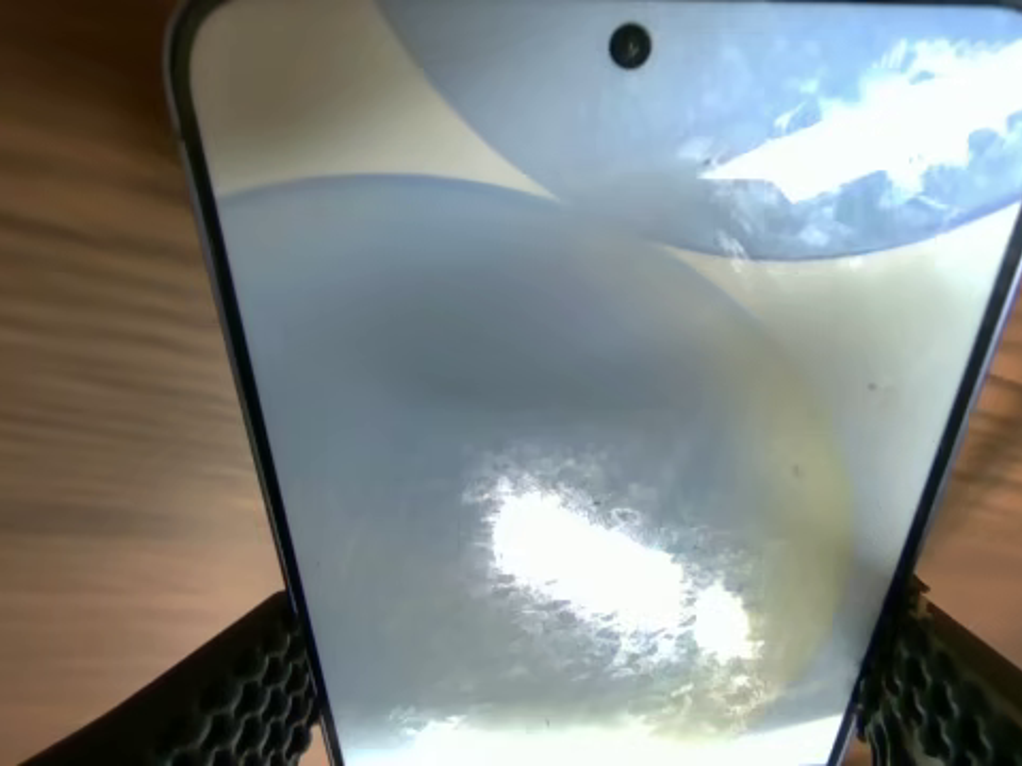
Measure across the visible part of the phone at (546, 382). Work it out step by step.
Physical span ≈ 7.3 cm
Edges: (237, 382), (978, 382)
Apparent span = 978 − 237 = 741 px
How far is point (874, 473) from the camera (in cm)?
7.3
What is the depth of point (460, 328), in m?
0.07
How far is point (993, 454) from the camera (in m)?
0.19
